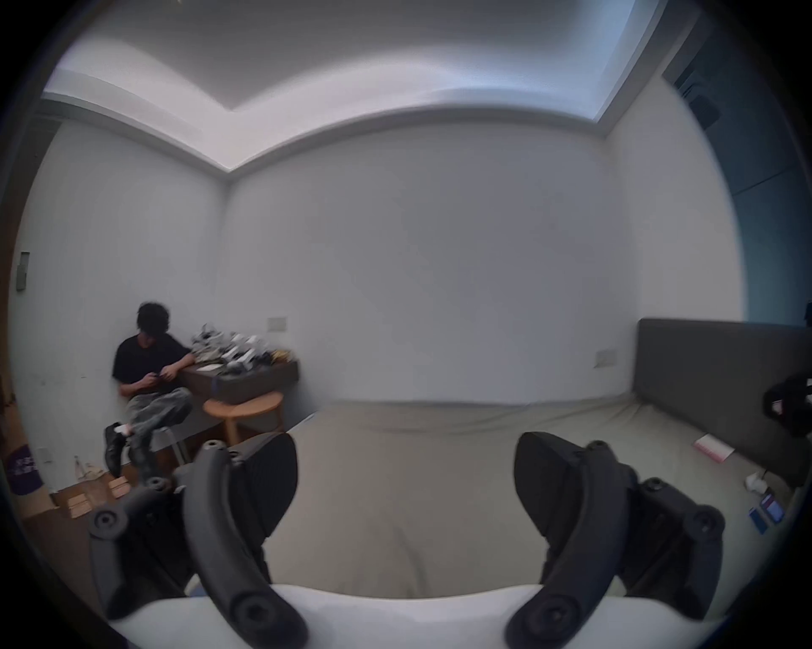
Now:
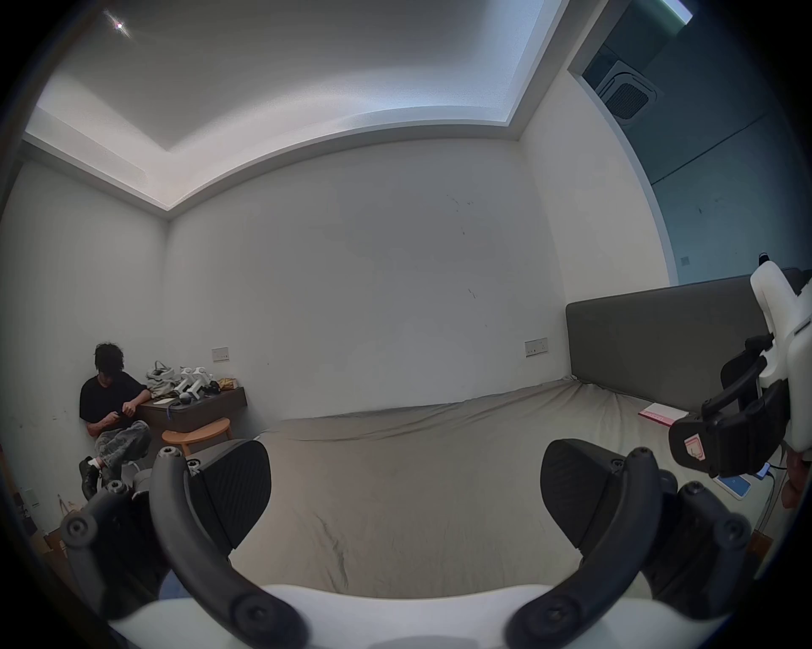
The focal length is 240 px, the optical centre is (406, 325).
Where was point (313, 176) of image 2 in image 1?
[392, 149]
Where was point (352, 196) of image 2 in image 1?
[435, 174]
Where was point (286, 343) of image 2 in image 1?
[351, 321]
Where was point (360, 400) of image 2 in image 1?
[424, 389]
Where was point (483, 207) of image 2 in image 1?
[570, 204]
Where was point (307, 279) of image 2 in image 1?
[381, 255]
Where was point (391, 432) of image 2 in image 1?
[458, 428]
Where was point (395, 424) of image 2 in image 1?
[460, 420]
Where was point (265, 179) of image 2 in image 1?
[337, 147]
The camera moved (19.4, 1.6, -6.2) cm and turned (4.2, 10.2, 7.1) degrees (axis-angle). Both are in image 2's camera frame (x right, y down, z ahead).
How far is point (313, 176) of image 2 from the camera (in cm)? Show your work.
Match in image 1: (392, 149)
Lens distortion: too large to triangulate
Depth by eye ≈ 143.4 cm
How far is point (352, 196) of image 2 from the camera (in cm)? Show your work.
Match in image 1: (435, 174)
Lens distortion: too large to triangulate
Depth by eye ≈ 143.2 cm
